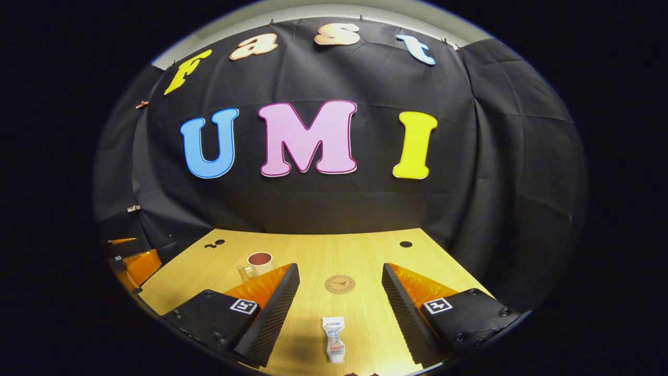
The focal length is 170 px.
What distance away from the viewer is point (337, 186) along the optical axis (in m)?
0.64

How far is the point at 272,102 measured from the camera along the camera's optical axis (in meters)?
0.51

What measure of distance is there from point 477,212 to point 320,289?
2.451 ft

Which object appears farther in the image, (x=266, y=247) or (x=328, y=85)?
(x=266, y=247)

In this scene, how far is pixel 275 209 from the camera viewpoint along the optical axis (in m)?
0.67

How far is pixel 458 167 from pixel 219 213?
3.917 feet

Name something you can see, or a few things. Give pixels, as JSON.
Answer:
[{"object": "toothpaste", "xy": [333, 339]}]

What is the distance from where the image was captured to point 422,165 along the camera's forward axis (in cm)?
62.5

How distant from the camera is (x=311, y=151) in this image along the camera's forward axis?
22.92 inches

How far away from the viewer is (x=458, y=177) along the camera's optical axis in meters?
0.65

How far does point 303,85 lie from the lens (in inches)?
19.63

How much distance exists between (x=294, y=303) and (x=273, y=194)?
0.46 metres

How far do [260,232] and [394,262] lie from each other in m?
0.62

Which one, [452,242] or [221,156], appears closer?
[221,156]

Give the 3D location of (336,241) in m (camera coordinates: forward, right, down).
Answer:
(0.686, 0.008, 0.236)

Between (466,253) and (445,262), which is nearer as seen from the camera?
(445,262)

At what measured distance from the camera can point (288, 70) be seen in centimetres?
46.7

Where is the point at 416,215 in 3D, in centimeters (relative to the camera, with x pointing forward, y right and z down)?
(71.0, 37.8, 12.1)
